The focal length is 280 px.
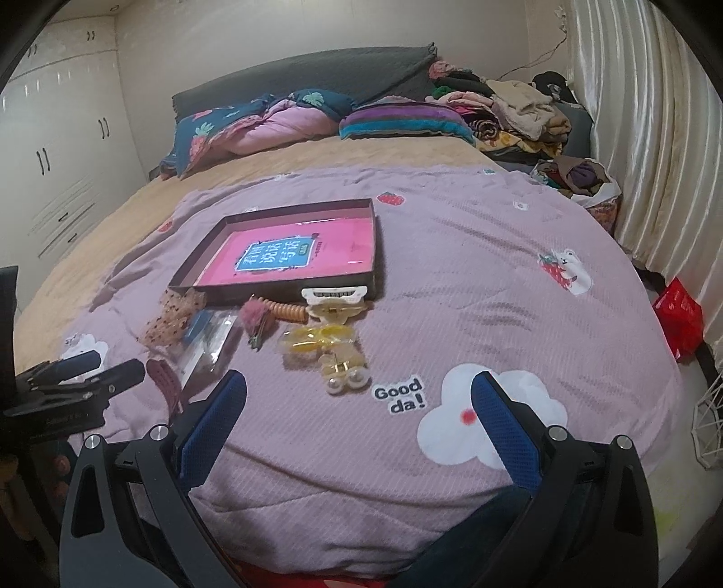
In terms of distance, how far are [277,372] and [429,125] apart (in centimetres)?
123.3

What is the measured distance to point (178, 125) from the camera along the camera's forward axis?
3.603 ft

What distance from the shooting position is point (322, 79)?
61.50 inches

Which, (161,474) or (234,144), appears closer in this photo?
(161,474)

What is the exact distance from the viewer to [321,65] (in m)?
1.503

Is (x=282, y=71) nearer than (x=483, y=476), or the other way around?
(x=483, y=476)

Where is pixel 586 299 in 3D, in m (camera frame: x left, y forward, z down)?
(-0.316, 0.291, 0.002)

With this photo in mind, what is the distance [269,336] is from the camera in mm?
305

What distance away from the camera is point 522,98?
3.870 ft

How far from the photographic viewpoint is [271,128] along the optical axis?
3.775ft

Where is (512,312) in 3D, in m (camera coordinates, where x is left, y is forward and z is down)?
(-0.179, 0.290, 0.018)

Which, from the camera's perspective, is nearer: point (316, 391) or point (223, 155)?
point (316, 391)

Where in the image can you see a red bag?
(680, 316)

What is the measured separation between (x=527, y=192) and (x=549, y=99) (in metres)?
1.510

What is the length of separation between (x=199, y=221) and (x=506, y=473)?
2.354ft

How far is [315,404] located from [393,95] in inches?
83.16

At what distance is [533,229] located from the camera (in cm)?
41.0

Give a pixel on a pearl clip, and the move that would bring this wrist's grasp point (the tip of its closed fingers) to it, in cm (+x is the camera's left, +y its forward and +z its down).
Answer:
(345, 380), offset (1.4, 12.5, 4.1)

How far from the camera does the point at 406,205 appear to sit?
0.512 meters
